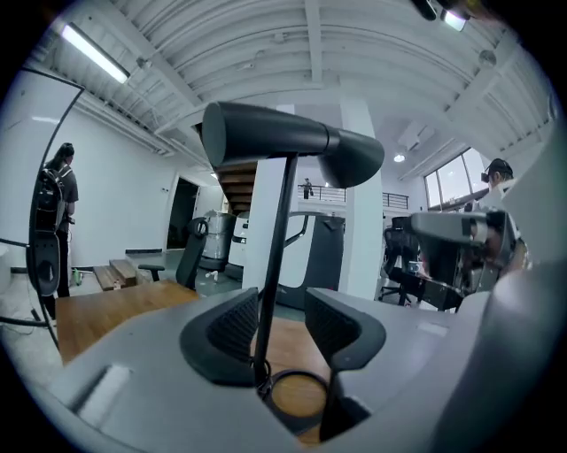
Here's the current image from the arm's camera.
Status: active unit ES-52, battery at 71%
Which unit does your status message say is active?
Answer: ES-52
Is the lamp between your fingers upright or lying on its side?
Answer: The lamp is upright.
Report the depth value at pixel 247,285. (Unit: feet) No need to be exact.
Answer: 4
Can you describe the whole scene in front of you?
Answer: My gripper's two dark fingers are on either side of the thin pole of a black lamp, above a wooden surface. Around it is a white-walled workspace with exposed ceiling beams, office chairs and a staircase. One person stands on the left with their back turned, and another person in a dark cap is on the right.
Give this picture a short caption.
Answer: Robot gripper at a black desk lamp
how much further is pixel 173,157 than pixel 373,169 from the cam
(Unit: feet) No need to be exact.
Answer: 8
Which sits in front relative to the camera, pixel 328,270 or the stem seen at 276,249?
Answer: stem seen at 276,249
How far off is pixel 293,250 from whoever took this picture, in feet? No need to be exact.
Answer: 5
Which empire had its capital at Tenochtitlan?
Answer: The Aztec Empire
